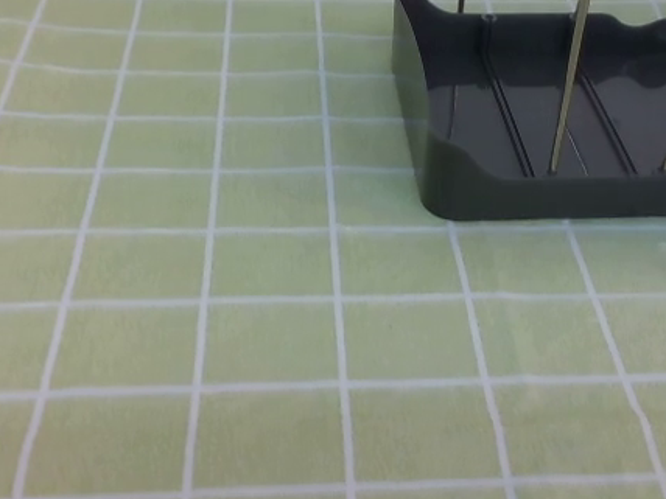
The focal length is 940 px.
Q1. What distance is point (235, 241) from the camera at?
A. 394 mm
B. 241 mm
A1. A. 394 mm

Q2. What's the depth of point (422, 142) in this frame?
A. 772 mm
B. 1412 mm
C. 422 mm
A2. C. 422 mm

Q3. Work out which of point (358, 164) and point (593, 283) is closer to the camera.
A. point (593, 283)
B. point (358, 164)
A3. A. point (593, 283)

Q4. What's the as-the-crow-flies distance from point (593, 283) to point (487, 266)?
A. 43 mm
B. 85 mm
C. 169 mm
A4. A. 43 mm

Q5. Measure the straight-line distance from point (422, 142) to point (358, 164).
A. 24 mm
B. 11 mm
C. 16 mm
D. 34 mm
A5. D. 34 mm

